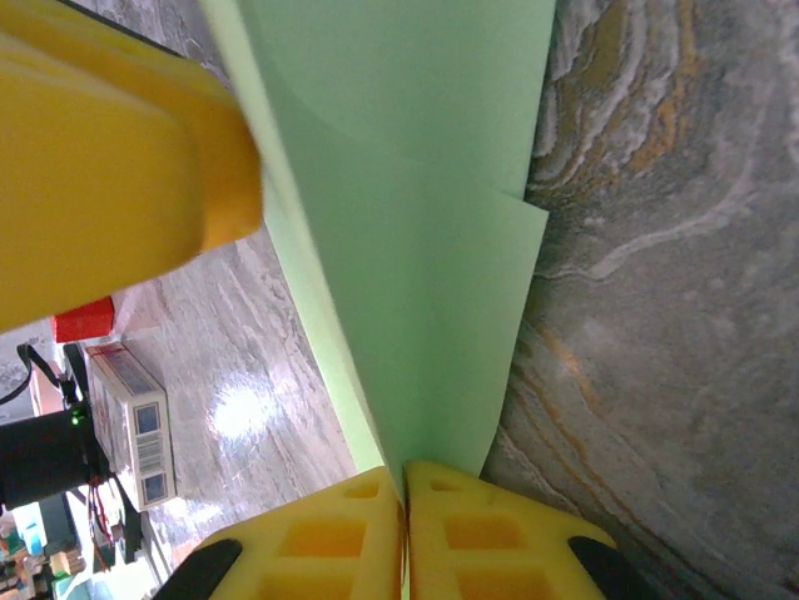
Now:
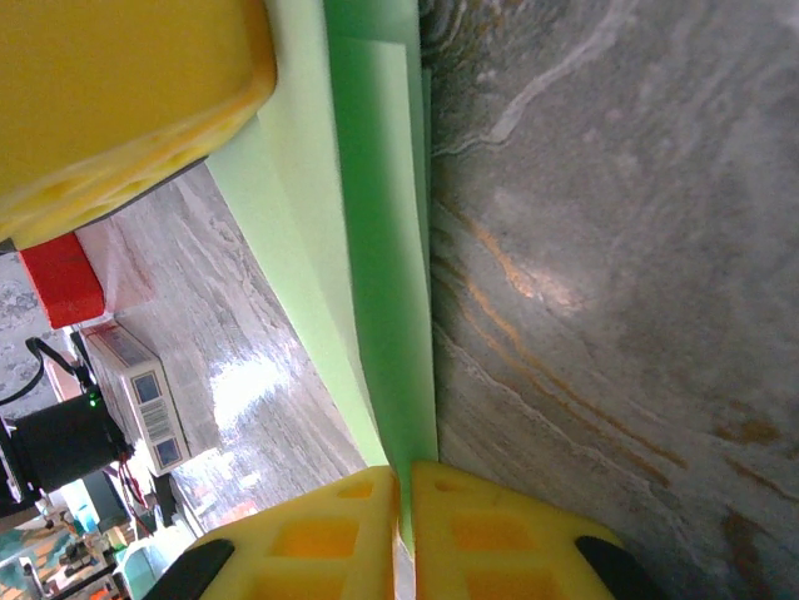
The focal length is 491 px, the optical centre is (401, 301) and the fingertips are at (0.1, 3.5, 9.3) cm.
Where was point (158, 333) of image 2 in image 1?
[170, 366]
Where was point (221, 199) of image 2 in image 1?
[277, 259]
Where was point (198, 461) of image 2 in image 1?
[182, 499]
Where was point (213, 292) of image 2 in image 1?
[248, 341]
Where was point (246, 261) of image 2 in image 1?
[294, 321]
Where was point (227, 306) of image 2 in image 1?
[261, 358]
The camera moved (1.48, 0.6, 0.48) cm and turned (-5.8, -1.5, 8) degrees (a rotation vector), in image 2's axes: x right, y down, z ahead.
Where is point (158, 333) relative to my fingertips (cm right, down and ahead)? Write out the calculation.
Match in image 1: (170, 366)
Lens distortion: small
With the camera's turn undone = (170, 366) rotated by (5.8, 1.5, -8) degrees = (196, 345)
Shift in x = 196 - 158 = 38 px
Pixels from centre = 196 - 401 = -205 px
Depth = (focal length * move right - pixels from centre * move ahead) / shift = (491 * 1.48 - (-205) * 0.48) / 38 = (726.68 - (-98.4)) / 38 = 825.08 / 38 = 21.7 cm
Right of the camera = (x - centre x) * depth / focal length = (158 - 401) * 21.7 / 491 = -10.7 cm
Down from the camera = (y - centre y) * depth / focal length = (333 - 301) * 21.7 / 491 = 1.4 cm
Offset = (right, down, depth) - fingertips = (-10.7, 1.4, 21.7) - (0.1, 3.5, 9.3) = (-10.8, -2.1, 12.4) cm
Would closing now pinch that exact spot? no
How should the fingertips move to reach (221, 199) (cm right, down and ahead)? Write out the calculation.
Match in image 1: (277, 259)
Lens distortion: small
With the camera's turn undone = (277, 259) rotated by (5.8, 1.5, -8) degrees = (281, 226)
Shift in x = 281 - 221 = 60 px
Pixels from centre = 281 - 401 = -120 px
Depth = (focal length * move right - pixels from centre * move ahead) / shift = (491 * 1.48 - (-120) * 0.48) / 60 = (726.68 - (-57.6)) / 60 = 784.28 / 60 = 13.1 cm
Right of the camera = (x - centre x) * depth / focal length = (221 - 401) * 13.1 / 491 = -4.8 cm
Down from the camera = (y - centre y) * depth / focal length = (199 - 301) * 13.1 / 491 = -2.7 cm
Offset = (right, down, depth) - fingertips = (-4.8, -2.7, 13.1) - (0.1, 3.5, 9.3) = (-4.9, -6.2, 3.8) cm
Would closing now pinch that exact spot? no
